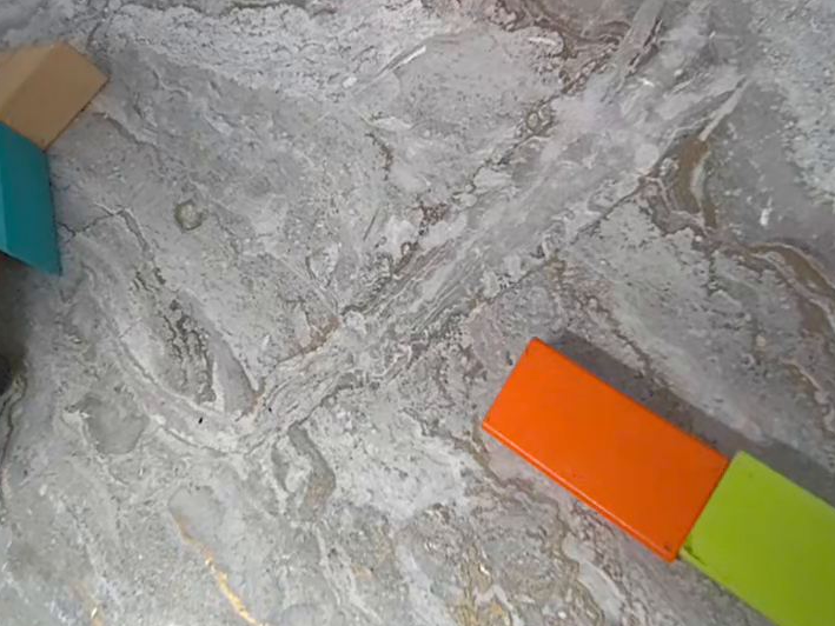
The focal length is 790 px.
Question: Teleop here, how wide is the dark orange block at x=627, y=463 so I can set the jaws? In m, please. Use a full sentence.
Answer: A grasp on the dark orange block at x=627, y=463 requires a jaw opening of about 0.028 m.

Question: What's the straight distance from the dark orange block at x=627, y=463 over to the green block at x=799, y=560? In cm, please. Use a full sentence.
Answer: The vector from the dark orange block at x=627, y=463 to the green block at x=799, y=560 has a length of 4.5 cm.

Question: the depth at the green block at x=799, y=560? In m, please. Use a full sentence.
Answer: The z-distance from the camera to the green block at x=799, y=560 is 0.190 m.

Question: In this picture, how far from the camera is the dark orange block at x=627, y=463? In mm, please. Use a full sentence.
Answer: The dark orange block at x=627, y=463 is at a depth of 210 mm.

